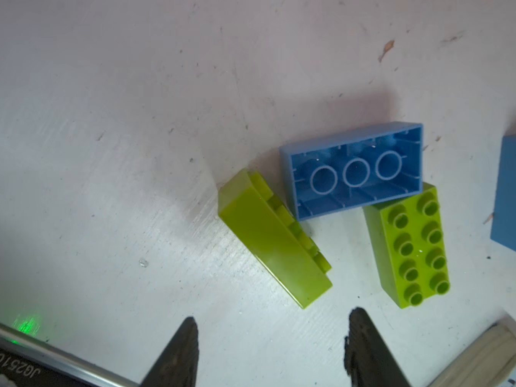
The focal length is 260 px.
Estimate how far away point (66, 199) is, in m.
0.130
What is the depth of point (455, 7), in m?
0.127
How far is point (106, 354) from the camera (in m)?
0.157
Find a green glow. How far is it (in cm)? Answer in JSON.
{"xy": [26, 325], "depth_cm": 14.6}
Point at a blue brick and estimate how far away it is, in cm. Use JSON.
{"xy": [352, 171], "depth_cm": 12.4}
